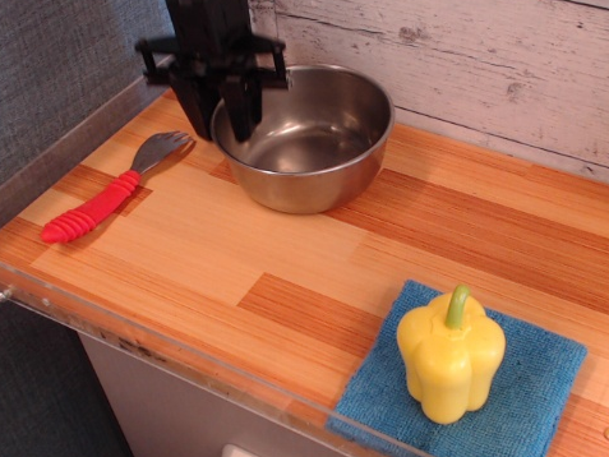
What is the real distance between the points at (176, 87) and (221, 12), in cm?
5.8
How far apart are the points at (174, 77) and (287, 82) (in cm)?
7.3
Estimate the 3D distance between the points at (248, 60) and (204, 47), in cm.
2.8
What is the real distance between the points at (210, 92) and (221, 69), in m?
0.03
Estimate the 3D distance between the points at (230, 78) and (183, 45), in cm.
3.4
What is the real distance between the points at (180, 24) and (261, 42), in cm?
4.8
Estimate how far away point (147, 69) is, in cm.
50.5
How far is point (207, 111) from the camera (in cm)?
51.6
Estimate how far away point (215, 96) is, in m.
0.52
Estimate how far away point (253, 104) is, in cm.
51.5
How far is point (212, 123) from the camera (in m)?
0.52
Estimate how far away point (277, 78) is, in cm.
47.9
